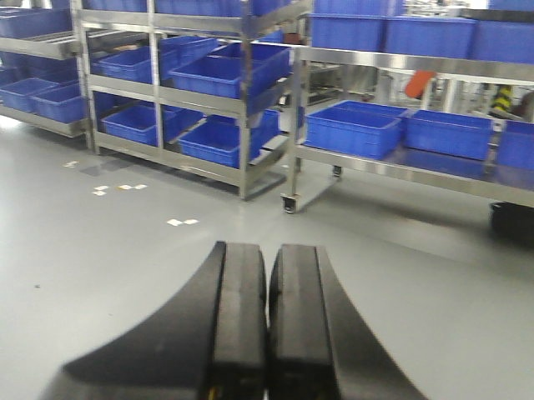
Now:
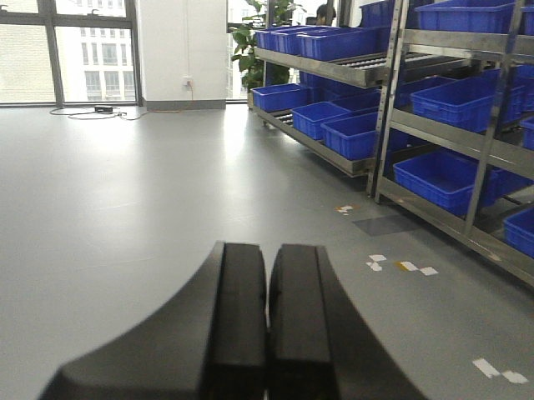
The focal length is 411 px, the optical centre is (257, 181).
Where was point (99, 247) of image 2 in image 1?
out of view
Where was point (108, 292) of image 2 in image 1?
out of view
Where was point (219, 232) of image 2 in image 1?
[89, 229]
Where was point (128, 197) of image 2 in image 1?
out of view
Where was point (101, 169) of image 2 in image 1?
out of view
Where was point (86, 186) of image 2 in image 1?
out of view
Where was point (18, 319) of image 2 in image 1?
out of view
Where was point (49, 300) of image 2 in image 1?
out of view
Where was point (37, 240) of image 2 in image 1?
out of view
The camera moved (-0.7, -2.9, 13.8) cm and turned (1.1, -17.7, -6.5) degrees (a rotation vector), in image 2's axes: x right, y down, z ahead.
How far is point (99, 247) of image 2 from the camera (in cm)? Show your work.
Same point in image 1: out of view, so can't triangulate
Depth by eye ≈ 189.3 cm
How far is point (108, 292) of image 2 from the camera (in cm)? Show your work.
Same point in image 1: out of view, so can't triangulate
Depth by eye ≈ 159.8 cm
